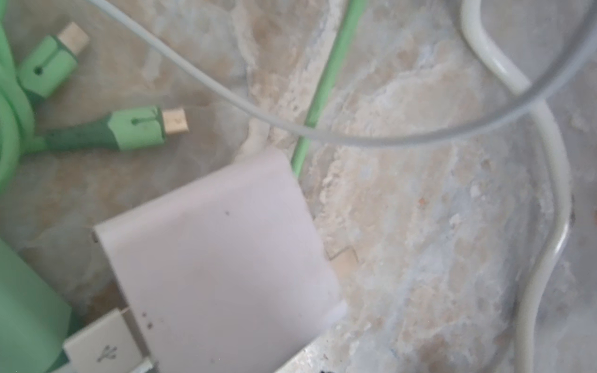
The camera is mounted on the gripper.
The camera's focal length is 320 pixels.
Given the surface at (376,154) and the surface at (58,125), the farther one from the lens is the surface at (376,154).
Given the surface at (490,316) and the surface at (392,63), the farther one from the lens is the surface at (490,316).
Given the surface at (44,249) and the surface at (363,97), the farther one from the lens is the surface at (363,97).
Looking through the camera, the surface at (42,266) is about 0.07 m away.
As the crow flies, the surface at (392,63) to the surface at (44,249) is 0.13 m.
